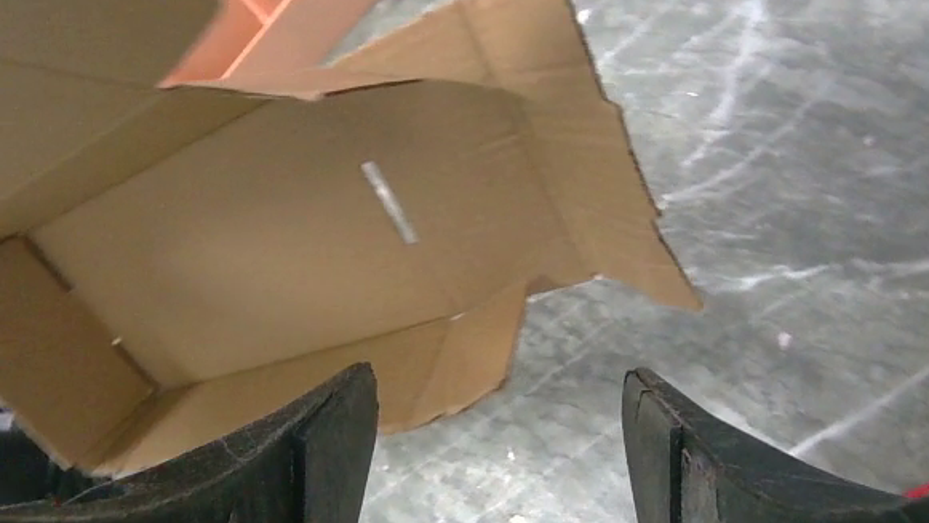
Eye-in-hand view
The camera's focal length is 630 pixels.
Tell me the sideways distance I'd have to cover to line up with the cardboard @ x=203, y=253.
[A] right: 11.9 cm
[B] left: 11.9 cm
B
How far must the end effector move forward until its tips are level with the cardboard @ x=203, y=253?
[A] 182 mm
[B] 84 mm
B
